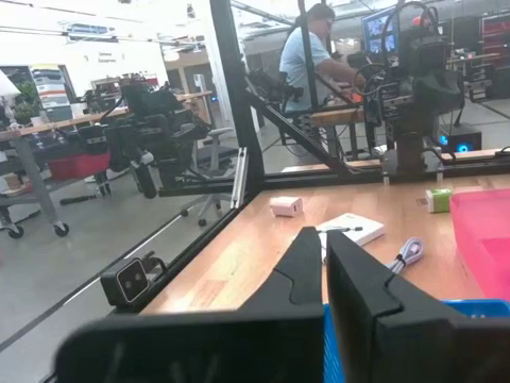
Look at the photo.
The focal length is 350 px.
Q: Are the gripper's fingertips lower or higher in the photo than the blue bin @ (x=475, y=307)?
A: higher
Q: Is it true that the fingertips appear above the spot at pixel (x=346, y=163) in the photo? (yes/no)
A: no
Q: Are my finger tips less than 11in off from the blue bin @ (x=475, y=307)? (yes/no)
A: yes
